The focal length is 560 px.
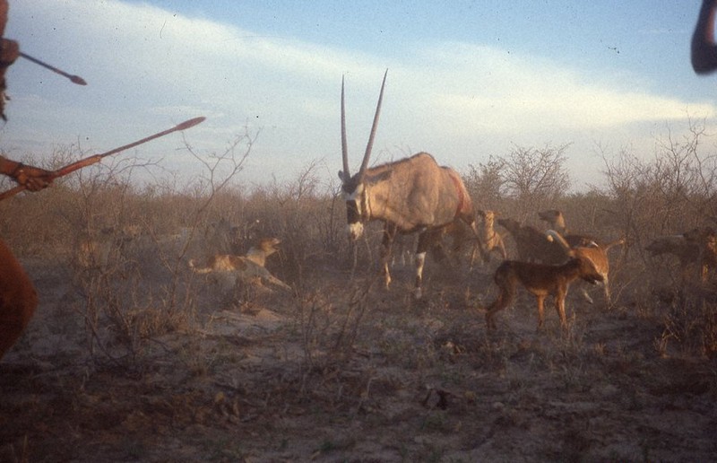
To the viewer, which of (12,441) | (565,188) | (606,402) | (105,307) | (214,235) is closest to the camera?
(12,441)

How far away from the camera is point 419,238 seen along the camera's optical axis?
873 centimetres

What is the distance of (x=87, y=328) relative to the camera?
18.6 ft

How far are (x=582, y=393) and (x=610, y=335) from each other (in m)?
1.96

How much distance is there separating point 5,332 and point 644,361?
5.18 metres

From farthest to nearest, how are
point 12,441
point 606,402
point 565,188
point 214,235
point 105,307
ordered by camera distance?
point 565,188
point 214,235
point 105,307
point 606,402
point 12,441

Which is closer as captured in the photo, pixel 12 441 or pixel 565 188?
pixel 12 441

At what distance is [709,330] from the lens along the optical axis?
5324 millimetres

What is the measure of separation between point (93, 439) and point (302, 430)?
4.39ft

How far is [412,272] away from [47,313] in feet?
18.4

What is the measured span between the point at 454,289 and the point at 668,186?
15.3 ft

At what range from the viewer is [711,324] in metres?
5.46

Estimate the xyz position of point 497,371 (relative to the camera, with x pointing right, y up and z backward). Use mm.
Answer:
(1236, -1244, -4957)

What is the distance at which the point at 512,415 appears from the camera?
3984 millimetres

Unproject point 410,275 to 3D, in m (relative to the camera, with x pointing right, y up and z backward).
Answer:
(0.90, -0.75, -9.61)

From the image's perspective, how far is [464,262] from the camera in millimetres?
10625

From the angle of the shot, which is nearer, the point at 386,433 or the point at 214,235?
the point at 386,433

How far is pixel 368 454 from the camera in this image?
3.53 meters

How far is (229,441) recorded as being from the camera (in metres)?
3.62

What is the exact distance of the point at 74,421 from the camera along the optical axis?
150 inches

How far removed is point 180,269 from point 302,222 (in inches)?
117

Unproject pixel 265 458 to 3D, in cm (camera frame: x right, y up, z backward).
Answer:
(-57, -139, -344)

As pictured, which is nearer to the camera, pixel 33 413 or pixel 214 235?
pixel 33 413
